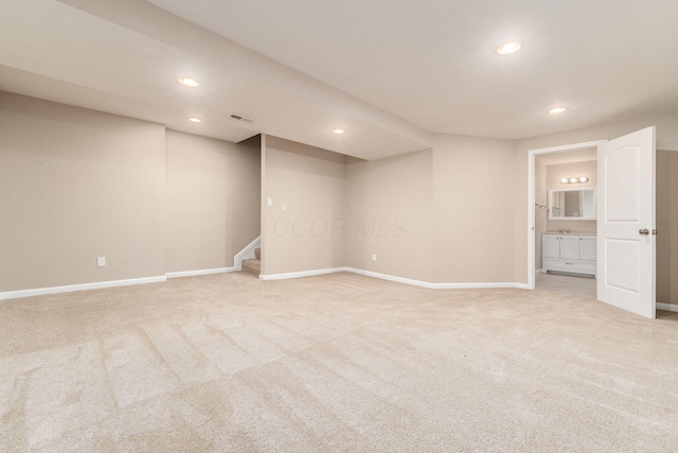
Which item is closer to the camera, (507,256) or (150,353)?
(150,353)

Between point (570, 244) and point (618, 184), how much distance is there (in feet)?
9.46

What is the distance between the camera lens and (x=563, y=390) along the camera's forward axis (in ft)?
5.60

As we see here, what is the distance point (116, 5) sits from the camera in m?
1.79

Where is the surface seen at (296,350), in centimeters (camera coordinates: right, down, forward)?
(-33, 94, 220)

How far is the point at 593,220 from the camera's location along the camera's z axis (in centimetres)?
614

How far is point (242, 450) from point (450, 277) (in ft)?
13.0

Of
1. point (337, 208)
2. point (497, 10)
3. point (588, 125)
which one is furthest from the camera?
point (337, 208)

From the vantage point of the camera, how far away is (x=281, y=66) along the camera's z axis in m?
2.59

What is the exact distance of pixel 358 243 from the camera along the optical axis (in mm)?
5777

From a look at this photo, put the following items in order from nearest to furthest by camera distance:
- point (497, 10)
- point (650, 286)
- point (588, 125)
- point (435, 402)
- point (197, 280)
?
1. point (435, 402)
2. point (497, 10)
3. point (650, 286)
4. point (588, 125)
5. point (197, 280)

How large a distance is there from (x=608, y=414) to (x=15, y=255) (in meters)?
5.83

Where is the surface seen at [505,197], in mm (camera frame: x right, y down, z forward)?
(2654, -455, 4605)

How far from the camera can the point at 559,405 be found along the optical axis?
5.12ft

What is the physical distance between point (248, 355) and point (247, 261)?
12.2 feet

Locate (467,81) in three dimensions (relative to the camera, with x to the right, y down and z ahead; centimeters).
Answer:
(124, -140, 279)

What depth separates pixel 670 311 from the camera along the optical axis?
3.44 m

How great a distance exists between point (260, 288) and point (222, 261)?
1.74m

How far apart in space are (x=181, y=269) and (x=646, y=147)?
21.8 feet

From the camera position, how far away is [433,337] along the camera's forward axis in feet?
8.13

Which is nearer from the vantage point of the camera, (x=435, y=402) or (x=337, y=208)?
(x=435, y=402)

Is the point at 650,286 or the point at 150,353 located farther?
the point at 650,286

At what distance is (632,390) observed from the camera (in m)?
1.71
